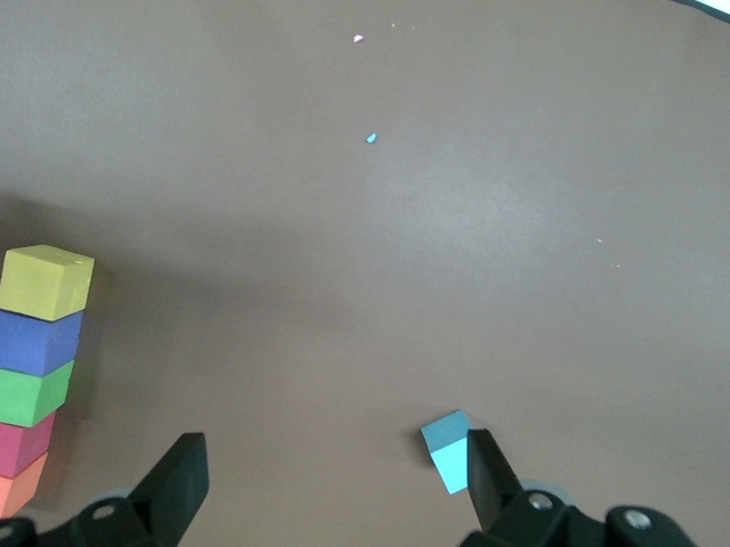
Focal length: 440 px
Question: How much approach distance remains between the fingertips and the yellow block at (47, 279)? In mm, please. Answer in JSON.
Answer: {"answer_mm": 298}

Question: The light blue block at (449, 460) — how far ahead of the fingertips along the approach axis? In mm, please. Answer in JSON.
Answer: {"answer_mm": 318}

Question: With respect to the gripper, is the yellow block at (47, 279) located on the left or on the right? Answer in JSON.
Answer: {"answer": "left"}

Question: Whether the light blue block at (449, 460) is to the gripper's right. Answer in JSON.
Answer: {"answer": true}

